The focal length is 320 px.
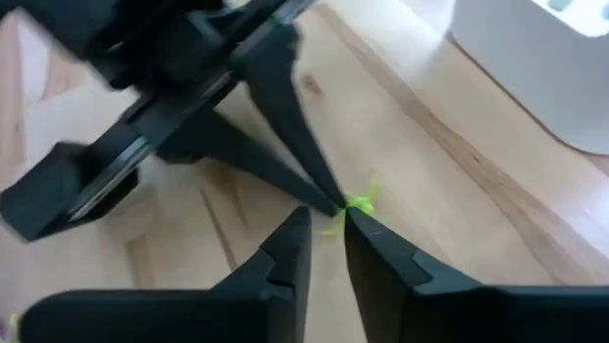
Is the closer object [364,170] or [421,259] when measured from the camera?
[421,259]

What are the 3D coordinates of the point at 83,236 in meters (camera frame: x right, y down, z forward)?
(-0.110, 0.033, 0.157)

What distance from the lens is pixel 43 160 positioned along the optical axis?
127 millimetres

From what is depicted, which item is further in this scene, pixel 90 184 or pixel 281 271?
pixel 90 184

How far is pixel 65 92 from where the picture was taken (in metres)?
0.212

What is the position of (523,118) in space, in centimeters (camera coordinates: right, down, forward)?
(11.7, -2.8, 16.9)

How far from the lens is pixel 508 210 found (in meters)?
0.145

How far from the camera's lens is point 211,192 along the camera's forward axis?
0.536 ft

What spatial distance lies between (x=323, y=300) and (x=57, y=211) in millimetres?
113

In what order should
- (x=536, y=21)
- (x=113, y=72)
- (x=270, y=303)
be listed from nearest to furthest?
(x=270, y=303) < (x=113, y=72) < (x=536, y=21)

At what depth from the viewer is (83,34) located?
104 mm

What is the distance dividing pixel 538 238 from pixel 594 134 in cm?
5.5

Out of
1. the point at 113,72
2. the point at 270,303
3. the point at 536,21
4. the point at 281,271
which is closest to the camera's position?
the point at 270,303

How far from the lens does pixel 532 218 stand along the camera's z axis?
142mm

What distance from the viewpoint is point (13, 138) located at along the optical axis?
19.5 centimetres

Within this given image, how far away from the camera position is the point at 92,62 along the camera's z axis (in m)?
0.113

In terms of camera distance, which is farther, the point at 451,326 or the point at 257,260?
the point at 257,260

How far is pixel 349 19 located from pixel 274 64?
128 mm

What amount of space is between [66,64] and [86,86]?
33mm

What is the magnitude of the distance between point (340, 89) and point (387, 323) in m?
0.146

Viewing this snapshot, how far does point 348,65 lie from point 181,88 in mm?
113

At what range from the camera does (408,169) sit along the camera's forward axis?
0.160 meters

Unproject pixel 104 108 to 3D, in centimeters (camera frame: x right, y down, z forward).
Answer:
(-12.8, -4.0, 20.1)
